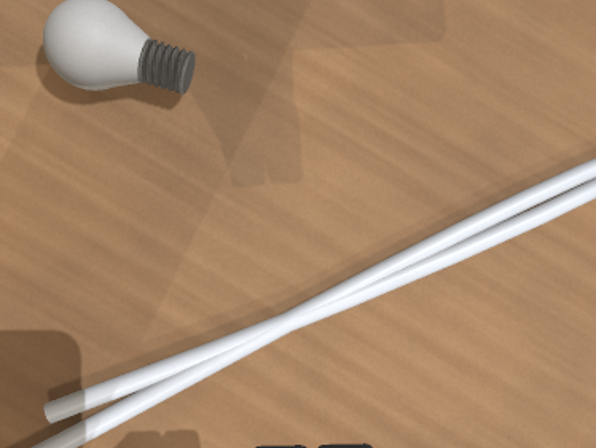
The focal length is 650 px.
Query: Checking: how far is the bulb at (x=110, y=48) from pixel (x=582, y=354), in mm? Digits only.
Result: 153
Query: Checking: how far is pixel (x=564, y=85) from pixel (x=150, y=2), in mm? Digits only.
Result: 125
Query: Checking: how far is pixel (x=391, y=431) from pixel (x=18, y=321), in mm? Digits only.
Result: 104
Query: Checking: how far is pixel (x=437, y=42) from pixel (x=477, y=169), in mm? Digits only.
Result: 40
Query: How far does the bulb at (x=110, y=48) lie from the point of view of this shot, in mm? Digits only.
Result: 165
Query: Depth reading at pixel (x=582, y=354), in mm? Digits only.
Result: 182
